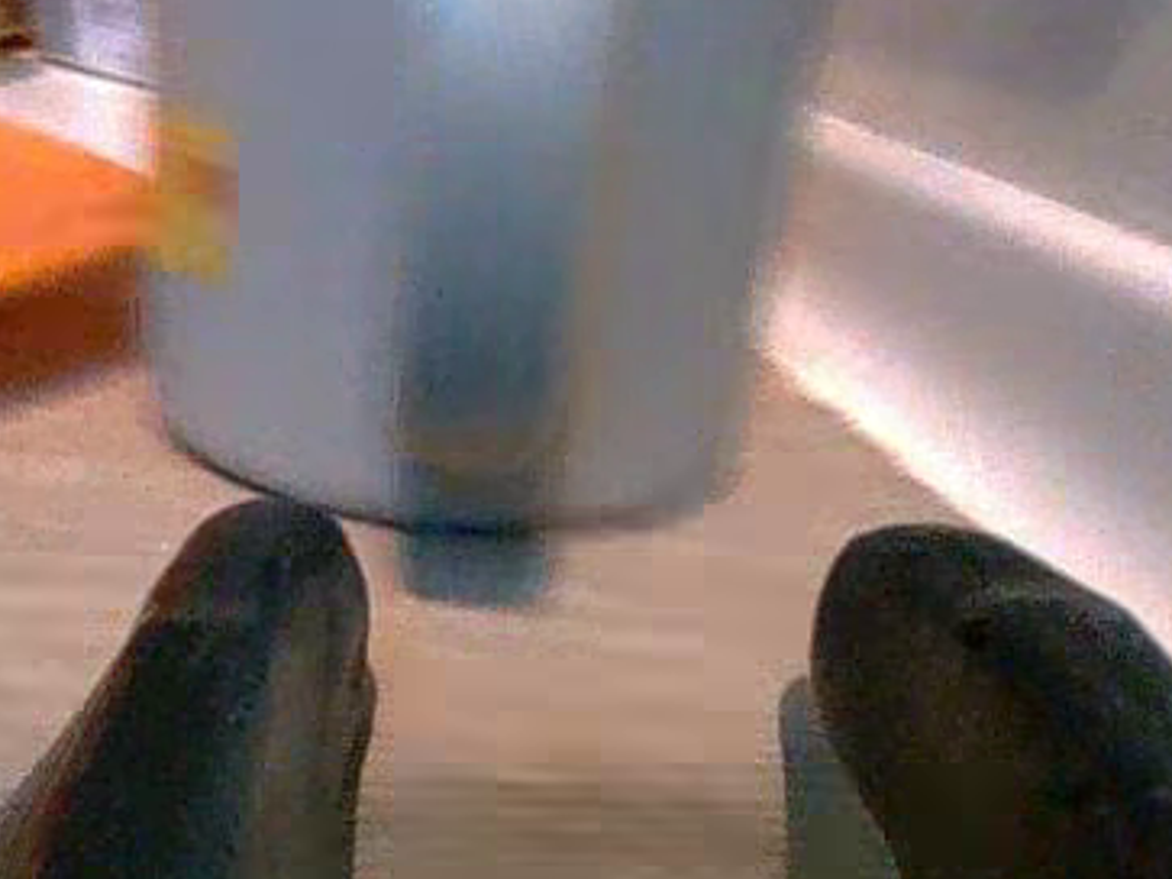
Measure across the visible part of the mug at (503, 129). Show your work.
Physical size: about 6.5 cm
Edges: (159, 129), (789, 129)
Size in pixels = 789 - 159 = 630 px
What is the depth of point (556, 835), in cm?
10.4
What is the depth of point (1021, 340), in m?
0.172
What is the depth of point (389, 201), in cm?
12.1
